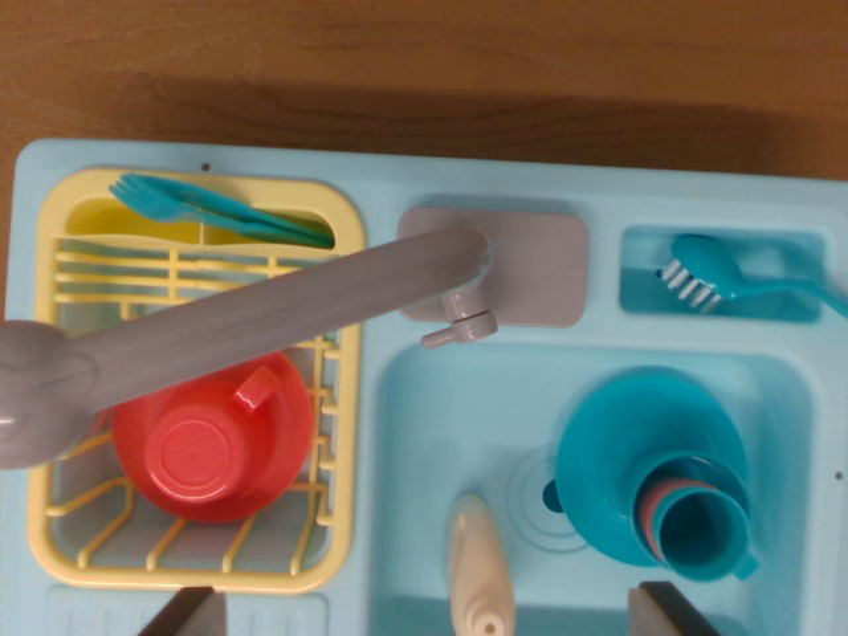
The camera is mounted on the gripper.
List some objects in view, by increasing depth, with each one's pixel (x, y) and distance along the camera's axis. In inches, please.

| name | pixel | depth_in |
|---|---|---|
| gray toy faucet | [53, 384] | 6.8 |
| teal fork | [160, 200] | 13.3 |
| beige plastic bottle | [481, 587] | 13.4 |
| red cup | [221, 445] | 14.8 |
| red cup | [648, 505] | 14.9 |
| yellow dish rack | [101, 264] | 15.3 |
| light blue toy sink | [488, 418] | 17.1 |

